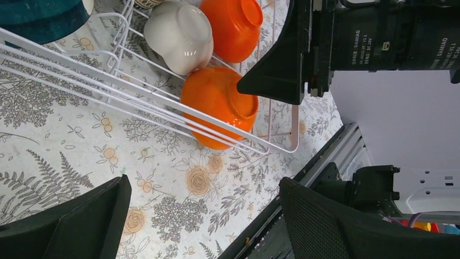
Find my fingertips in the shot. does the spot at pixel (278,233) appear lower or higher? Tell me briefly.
In the shot, the spot at pixel (278,233) appears lower than the fingertips.
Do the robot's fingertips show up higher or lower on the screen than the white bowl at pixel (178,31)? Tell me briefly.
In the shot, the robot's fingertips appear lower than the white bowl at pixel (178,31).
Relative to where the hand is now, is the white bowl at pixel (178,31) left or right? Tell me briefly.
Hmm, left.
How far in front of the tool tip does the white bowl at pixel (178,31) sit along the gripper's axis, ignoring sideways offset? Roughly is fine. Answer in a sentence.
The white bowl at pixel (178,31) is 219 mm ahead.
